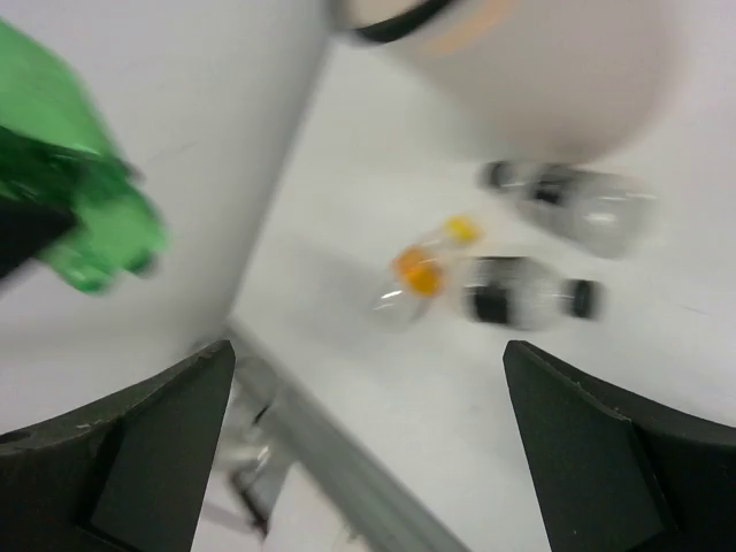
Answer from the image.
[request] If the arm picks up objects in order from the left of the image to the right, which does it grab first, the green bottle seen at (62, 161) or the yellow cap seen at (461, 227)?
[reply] the green bottle
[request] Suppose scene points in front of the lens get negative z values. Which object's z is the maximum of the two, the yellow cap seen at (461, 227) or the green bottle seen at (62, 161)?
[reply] the green bottle
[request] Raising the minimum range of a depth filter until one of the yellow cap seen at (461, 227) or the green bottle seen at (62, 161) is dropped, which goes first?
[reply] the green bottle
